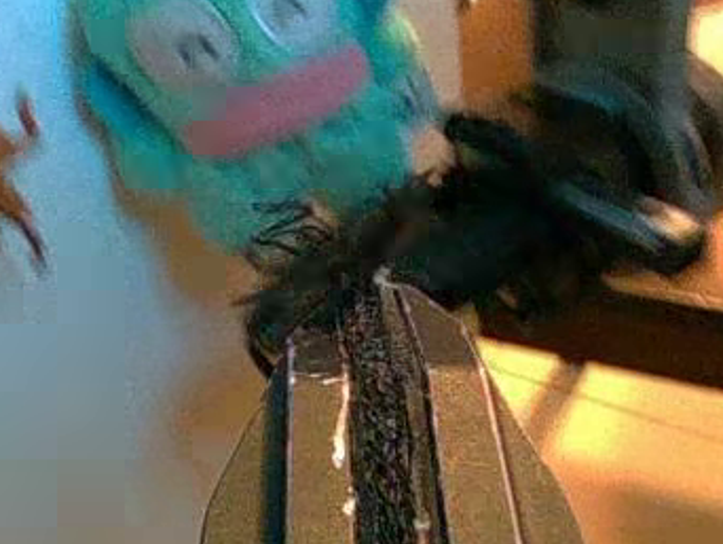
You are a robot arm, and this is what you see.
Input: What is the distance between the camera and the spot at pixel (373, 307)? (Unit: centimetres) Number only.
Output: 9.8
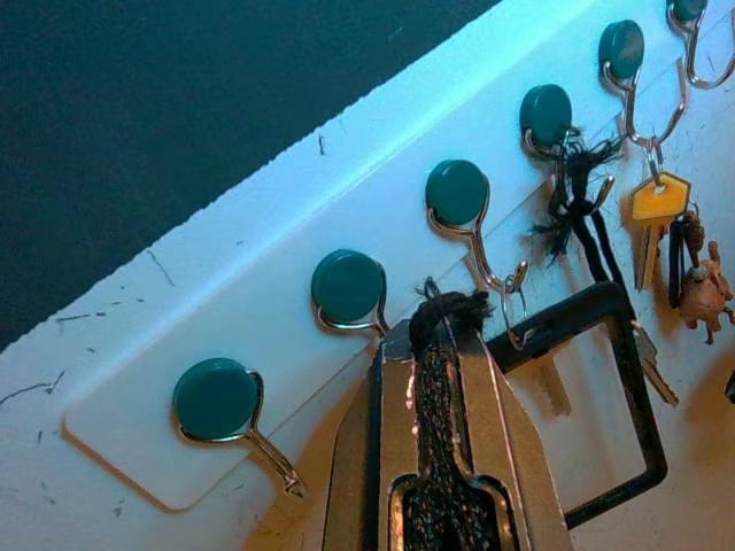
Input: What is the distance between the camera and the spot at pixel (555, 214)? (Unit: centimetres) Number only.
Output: 15.8
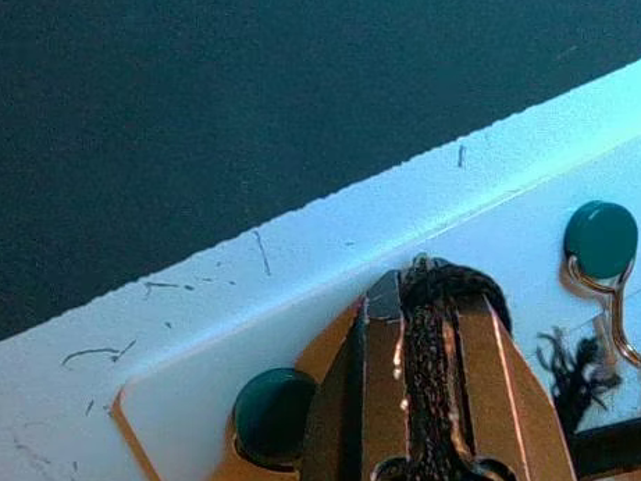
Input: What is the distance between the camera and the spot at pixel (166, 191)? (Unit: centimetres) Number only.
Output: 11.5
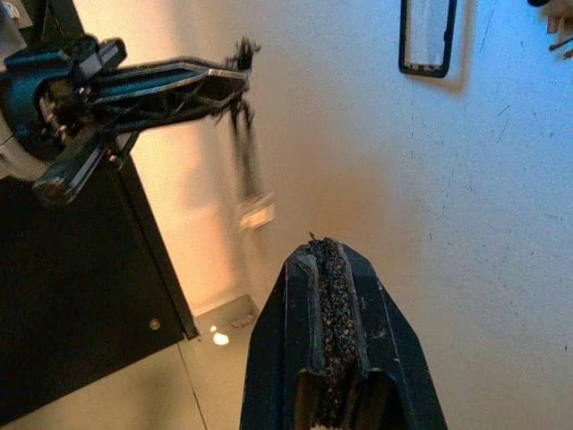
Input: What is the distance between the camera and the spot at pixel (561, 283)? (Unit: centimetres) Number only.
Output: 18.0
